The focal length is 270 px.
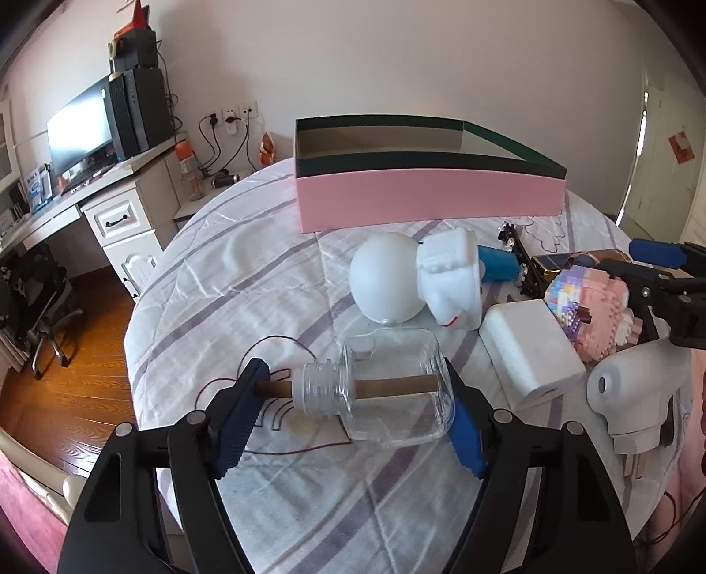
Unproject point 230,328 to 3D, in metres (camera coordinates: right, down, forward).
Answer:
(-0.062, 0.020, 0.136)

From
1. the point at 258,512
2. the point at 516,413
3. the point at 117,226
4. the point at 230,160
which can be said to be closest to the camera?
the point at 258,512

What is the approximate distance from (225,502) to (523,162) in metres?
0.313

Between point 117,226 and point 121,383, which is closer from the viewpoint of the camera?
point 117,226

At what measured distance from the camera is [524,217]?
0.736ft

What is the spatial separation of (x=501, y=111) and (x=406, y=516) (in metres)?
1.783

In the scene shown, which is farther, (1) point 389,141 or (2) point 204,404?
(1) point 389,141

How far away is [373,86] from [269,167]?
3.526 ft

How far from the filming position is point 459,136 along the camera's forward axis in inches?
14.93

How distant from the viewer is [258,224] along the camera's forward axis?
0.712ft

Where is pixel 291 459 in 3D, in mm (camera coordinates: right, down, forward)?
(-21, 65, 88)

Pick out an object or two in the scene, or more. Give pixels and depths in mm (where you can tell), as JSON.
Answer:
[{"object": "clear glass bottle", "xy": [393, 393]}, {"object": "round table", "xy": [212, 283], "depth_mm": 163}]

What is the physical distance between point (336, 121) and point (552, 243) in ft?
1.070

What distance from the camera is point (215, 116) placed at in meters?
0.971

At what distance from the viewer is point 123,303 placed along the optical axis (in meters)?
1.162

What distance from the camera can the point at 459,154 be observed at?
0.599 ft

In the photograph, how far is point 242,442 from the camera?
0.078m

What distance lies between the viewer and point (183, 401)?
0.105 meters
